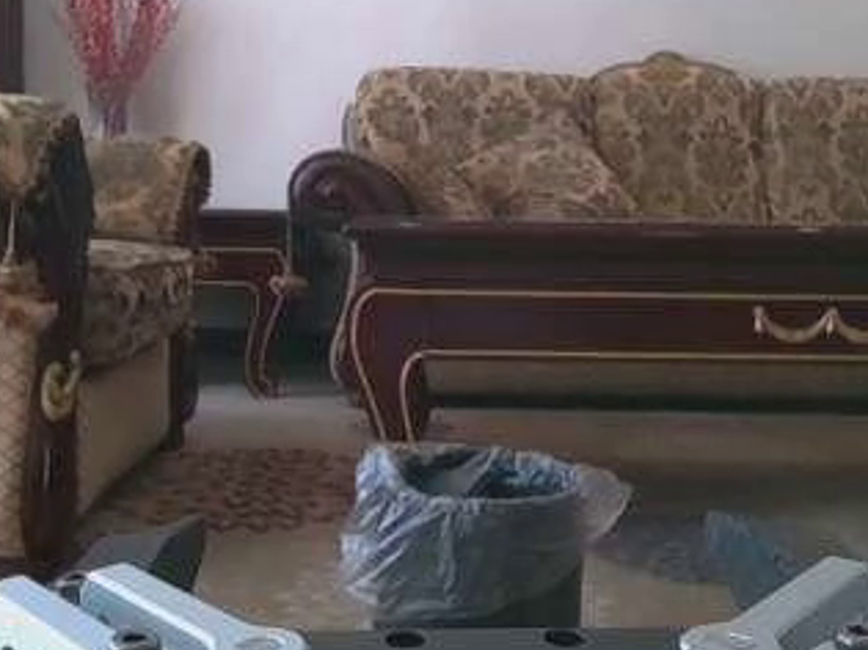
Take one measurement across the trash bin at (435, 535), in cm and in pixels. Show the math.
Physical size ≈ 25.2 cm
Opposite edges: (343, 535), (599, 535)
Size in pixels = 599 − 343 = 256 px
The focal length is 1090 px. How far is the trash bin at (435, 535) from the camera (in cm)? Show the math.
Depth = focal length × physical size ÷ size in pixels = 1090 × 25.2 ÷ 256 = 107.3 cm
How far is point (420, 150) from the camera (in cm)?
296.1
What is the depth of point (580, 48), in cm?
367.1
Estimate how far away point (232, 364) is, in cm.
344.1
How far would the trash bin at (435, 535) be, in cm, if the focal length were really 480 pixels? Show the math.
Depth = focal length × physical size ÷ size in pixels = 480 × 25.2 ÷ 256 = 47.2 cm
